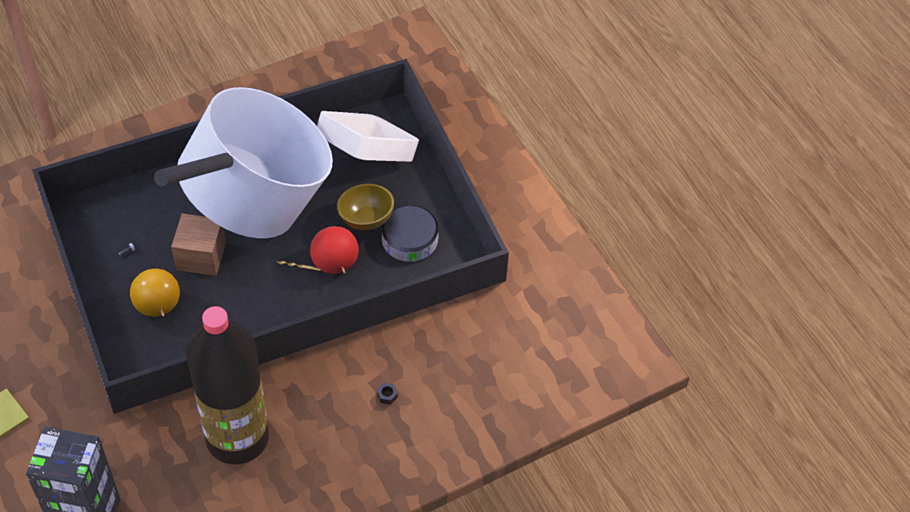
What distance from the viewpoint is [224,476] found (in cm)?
211.4

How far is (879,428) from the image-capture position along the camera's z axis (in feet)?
9.571

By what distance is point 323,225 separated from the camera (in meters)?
2.352

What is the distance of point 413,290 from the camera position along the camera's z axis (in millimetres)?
2222

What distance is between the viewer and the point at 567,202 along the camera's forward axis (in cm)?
319.5

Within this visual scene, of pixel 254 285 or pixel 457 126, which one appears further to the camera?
pixel 457 126

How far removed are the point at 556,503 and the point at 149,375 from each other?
3.144 ft

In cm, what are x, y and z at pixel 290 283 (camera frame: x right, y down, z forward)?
(-24.3, 4.0, 229.0)

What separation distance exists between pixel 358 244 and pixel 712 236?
1.061m

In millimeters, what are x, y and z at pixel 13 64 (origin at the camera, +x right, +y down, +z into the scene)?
(-958, -416, 3363)

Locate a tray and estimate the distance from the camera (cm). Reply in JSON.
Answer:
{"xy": [369, 126], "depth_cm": 243.9}

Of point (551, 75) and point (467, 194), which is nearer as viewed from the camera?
point (467, 194)

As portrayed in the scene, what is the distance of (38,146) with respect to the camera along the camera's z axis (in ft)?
10.626

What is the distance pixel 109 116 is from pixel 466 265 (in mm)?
1332

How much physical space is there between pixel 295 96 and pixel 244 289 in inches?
12.86

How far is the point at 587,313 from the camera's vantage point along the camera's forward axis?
2279mm

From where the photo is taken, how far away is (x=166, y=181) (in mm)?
2027
